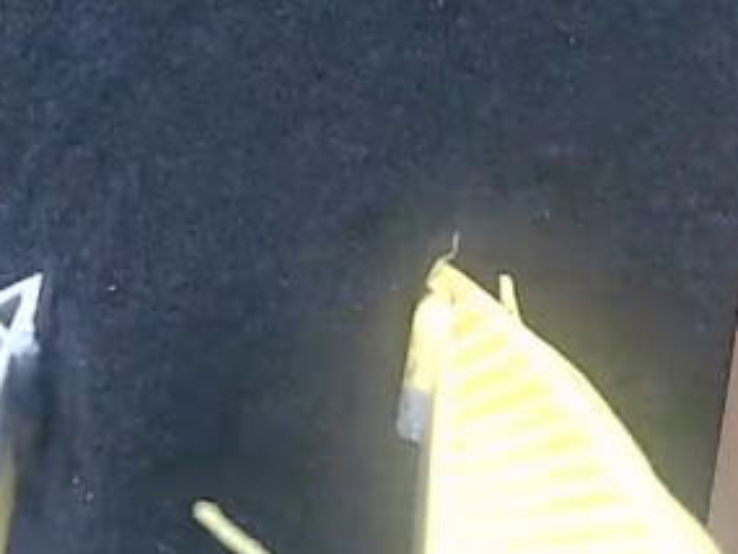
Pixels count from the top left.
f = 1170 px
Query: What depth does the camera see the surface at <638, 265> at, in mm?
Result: I'd estimate 211 millimetres.
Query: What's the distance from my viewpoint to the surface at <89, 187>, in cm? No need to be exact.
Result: That's 19 centimetres.
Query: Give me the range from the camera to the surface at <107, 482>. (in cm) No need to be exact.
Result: Maybe 17 centimetres.
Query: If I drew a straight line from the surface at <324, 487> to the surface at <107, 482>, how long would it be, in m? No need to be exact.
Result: approx 0.03 metres
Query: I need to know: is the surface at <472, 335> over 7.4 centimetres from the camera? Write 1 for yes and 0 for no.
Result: 1
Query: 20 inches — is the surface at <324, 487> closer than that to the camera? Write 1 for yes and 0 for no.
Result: 1
